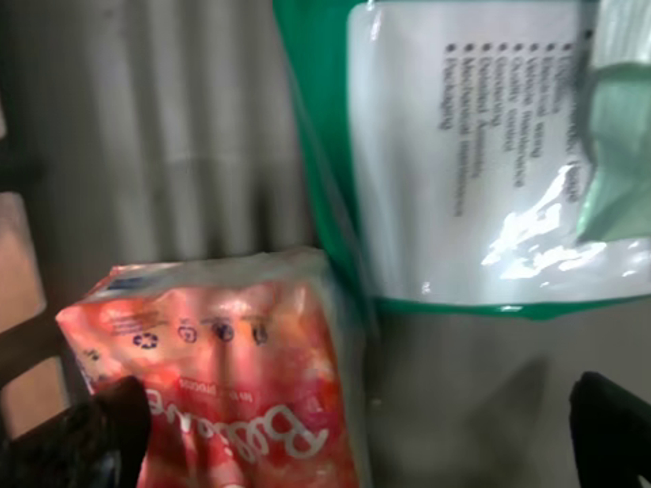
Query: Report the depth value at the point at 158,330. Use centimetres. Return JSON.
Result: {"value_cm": 8.3}
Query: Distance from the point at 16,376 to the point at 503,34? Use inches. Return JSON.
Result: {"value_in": 4.4}
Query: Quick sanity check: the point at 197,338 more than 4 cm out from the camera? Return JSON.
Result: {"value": true}
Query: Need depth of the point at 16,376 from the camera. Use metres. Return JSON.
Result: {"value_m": 0.089}
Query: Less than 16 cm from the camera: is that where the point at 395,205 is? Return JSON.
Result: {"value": true}
